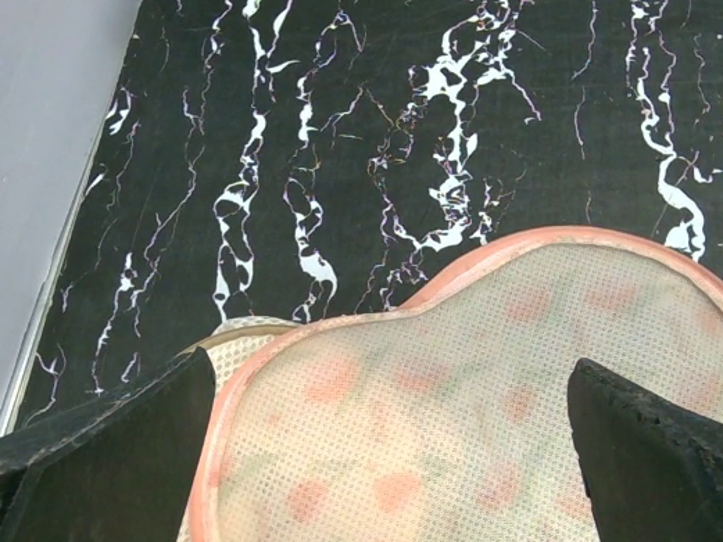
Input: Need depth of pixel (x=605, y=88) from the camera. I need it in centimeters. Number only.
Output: 38.3
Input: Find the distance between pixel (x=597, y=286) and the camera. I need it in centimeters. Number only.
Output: 33.0
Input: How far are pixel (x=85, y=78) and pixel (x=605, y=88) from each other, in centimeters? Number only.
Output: 36.8
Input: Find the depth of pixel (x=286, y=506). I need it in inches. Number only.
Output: 11.8
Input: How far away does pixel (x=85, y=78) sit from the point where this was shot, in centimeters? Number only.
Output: 45.6
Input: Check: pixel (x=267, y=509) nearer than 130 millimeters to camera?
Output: no
